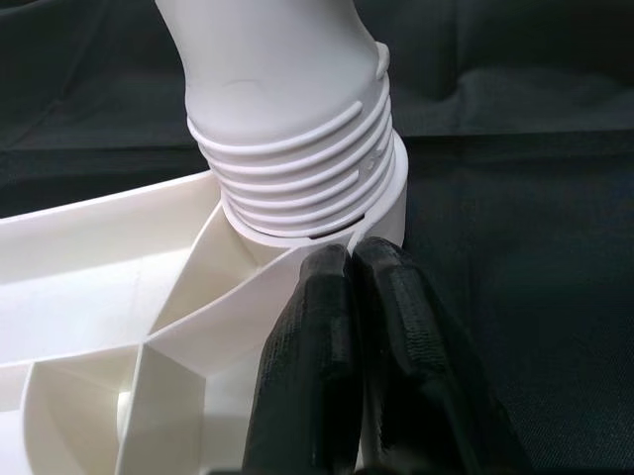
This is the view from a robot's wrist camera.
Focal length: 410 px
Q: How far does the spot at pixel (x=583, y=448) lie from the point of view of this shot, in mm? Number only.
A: 120
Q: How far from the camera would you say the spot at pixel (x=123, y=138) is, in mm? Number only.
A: 268
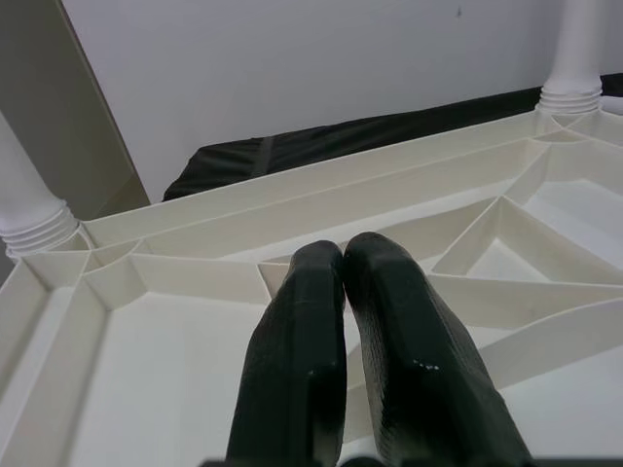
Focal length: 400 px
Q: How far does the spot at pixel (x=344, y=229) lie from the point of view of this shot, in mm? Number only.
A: 280
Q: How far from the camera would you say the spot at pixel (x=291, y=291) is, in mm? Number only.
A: 72
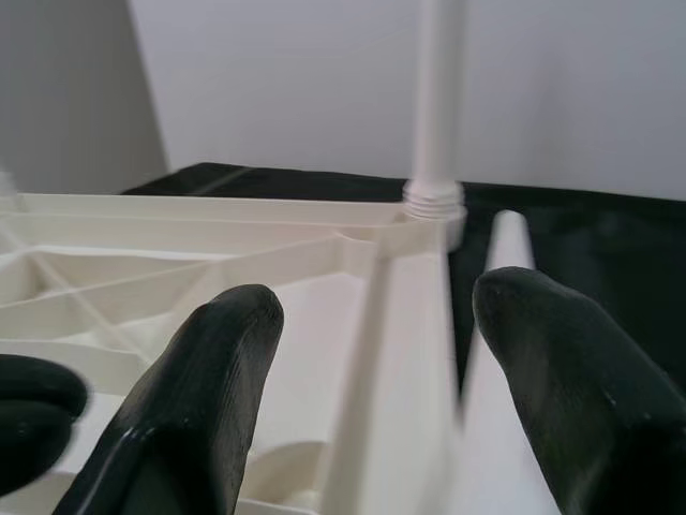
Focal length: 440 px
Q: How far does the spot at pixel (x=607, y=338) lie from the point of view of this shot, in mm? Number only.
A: 65
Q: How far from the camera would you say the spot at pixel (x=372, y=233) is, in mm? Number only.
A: 352
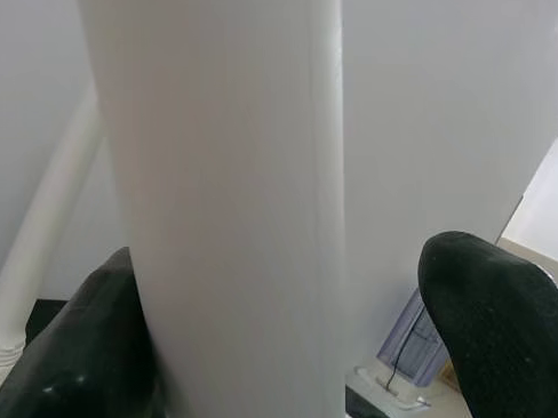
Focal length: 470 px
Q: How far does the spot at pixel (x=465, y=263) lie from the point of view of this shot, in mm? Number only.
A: 84
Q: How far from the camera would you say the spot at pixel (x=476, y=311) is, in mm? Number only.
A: 76
